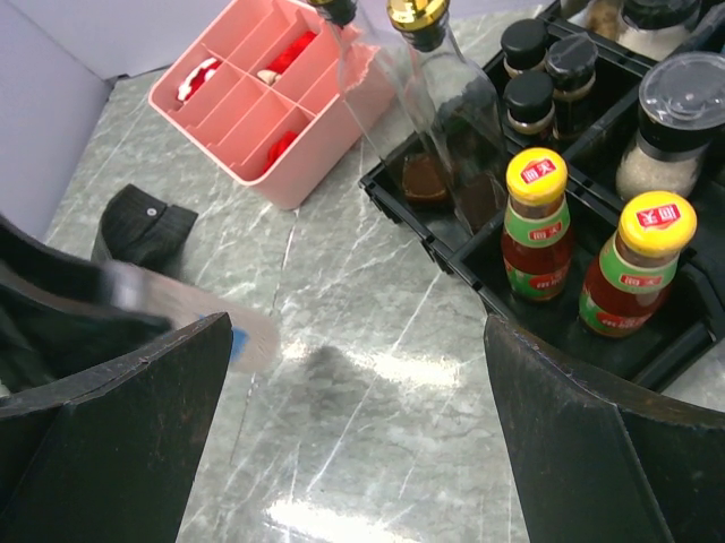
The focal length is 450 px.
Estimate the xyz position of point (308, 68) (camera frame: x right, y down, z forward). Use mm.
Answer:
(-83, -269, 592)

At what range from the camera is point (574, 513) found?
83 mm

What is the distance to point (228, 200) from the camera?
2.042 ft

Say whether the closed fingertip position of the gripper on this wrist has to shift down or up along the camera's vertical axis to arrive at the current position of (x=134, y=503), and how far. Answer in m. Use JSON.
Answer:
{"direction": "down", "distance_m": 0.031}

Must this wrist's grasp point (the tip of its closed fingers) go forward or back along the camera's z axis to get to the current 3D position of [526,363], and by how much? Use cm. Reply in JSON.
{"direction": "back", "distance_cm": 4.0}

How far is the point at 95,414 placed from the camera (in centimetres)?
7.9

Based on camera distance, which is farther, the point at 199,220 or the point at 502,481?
the point at 199,220

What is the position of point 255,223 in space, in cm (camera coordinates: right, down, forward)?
(-15.3, -6.1, 58.8)

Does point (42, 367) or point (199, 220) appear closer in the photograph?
point (42, 367)

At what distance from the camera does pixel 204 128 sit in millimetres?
602

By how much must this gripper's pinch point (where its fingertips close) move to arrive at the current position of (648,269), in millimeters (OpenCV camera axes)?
(160, -18, 96)

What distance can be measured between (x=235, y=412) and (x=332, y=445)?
12.6 centimetres

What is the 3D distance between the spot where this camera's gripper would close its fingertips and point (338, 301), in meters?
0.351

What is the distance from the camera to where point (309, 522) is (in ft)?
1.381

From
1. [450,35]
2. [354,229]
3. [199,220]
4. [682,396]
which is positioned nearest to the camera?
[450,35]

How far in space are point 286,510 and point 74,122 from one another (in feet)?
2.705

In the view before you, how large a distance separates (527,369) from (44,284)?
0.343 metres

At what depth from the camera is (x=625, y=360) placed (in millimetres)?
373

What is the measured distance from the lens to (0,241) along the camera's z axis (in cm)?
29.2

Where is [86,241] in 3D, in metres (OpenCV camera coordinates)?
(-0.458, -0.045, 0.709)

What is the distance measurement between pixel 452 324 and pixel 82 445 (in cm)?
38.9

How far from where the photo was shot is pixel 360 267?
0.503 metres

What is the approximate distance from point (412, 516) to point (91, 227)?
2.158ft

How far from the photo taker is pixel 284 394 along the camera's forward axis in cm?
48.0

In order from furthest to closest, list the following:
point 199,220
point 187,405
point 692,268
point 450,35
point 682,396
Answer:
point 199,220
point 682,396
point 692,268
point 450,35
point 187,405

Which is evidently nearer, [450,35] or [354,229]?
[450,35]

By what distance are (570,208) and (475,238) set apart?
0.284 feet
